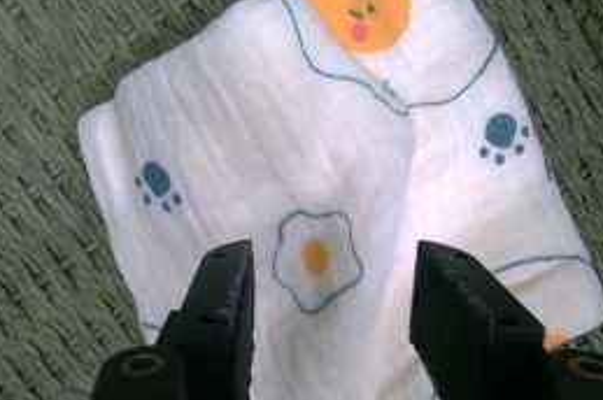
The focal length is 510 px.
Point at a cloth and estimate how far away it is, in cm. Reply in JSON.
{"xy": [320, 133], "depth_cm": 14.6}
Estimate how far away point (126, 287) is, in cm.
17.8
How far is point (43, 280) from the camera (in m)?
0.177
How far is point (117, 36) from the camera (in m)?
0.163
